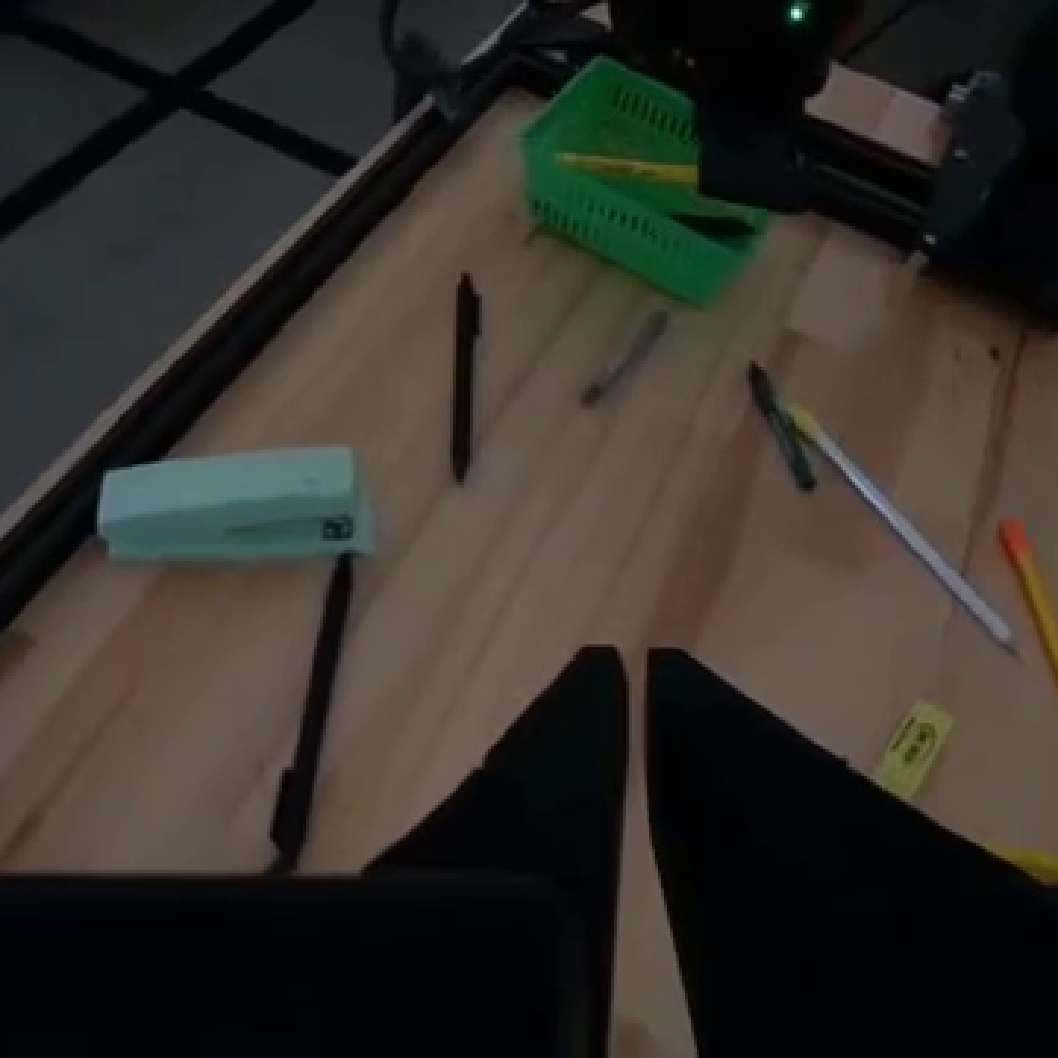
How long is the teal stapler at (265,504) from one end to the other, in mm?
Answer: Probably 116 mm.
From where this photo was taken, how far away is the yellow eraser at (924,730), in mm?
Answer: Looks like 446 mm.
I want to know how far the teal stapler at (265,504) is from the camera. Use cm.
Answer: Looks like 41.4 cm.
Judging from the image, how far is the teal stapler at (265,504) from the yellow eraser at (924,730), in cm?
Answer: 31.9 cm or so.
